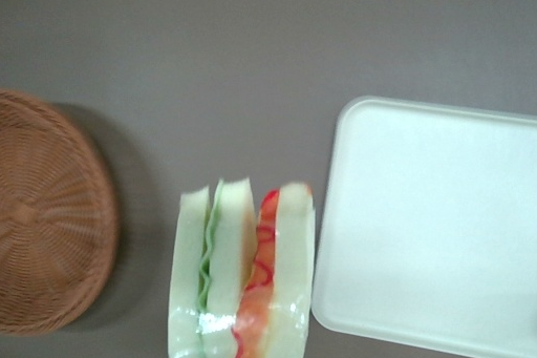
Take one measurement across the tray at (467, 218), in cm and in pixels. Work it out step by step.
Actual span ~ 26.8 cm
Edge pixels: (467, 356), (497, 113)
Span in the image = sqrt((497 - 467)**2 + (356 - 113)**2) = 245 px
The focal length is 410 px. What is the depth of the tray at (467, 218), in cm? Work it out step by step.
Depth = focal length * actual span / span in the image = 410 * 26.8 / 245 = 44.8 cm
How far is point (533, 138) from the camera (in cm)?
42.0
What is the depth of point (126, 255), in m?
0.512
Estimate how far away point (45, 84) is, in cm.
50.1
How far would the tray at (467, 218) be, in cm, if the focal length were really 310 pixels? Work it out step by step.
Depth = focal length * actual span / span in the image = 310 * 26.8 / 245 = 33.9 cm
